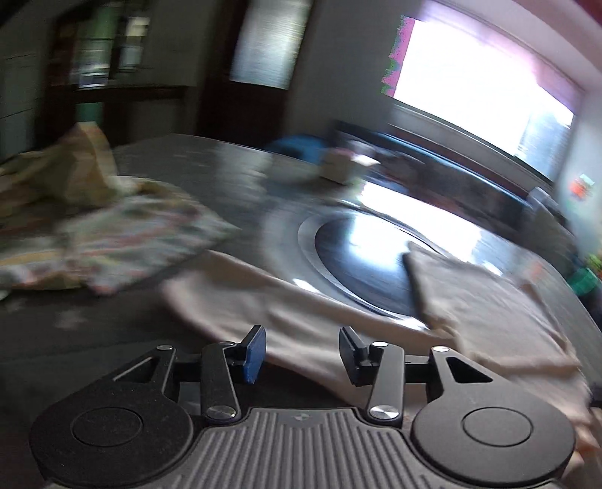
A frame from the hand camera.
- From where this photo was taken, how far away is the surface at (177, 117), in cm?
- approx. 210.3 centimetres
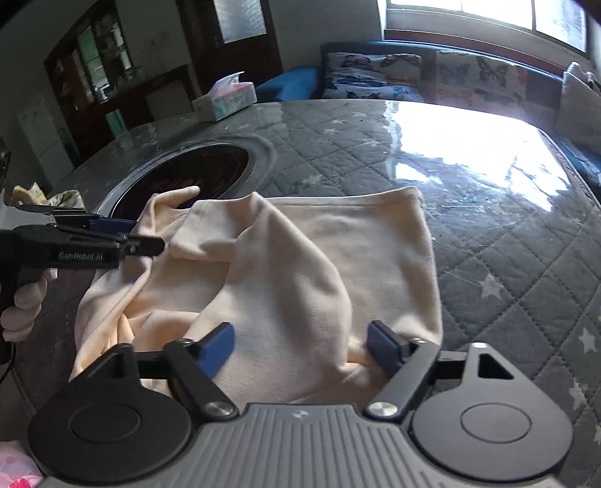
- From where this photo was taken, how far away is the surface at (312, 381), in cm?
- approx. 12.8 centimetres
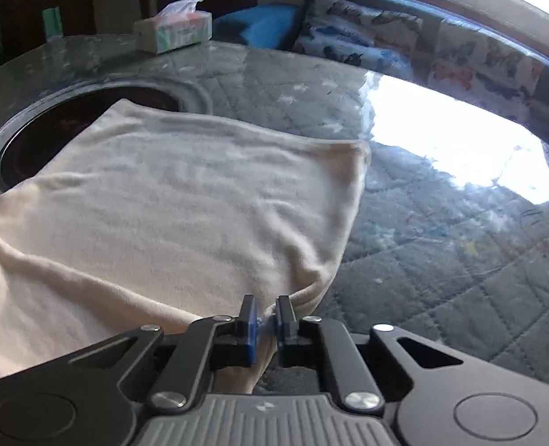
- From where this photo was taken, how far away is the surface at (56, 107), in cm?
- approx. 36.9 centimetres
